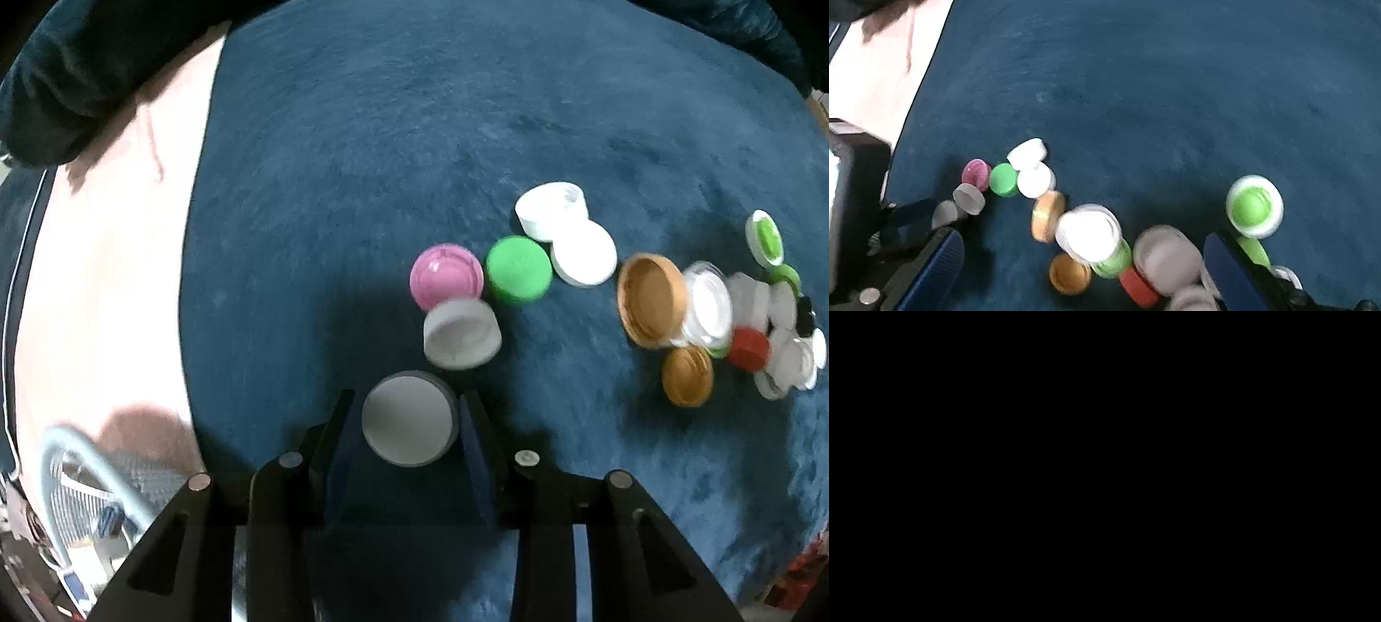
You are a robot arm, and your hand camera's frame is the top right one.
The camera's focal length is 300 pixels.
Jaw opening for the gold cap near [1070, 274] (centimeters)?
approximately 3.2 centimeters
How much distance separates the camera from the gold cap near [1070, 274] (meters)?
approximately 0.203 meters
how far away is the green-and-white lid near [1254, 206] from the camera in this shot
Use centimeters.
approximately 17.8 centimeters
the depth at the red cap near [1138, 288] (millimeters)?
approximately 182 millimeters
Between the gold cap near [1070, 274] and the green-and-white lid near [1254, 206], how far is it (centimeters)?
approximately 13.9 centimeters
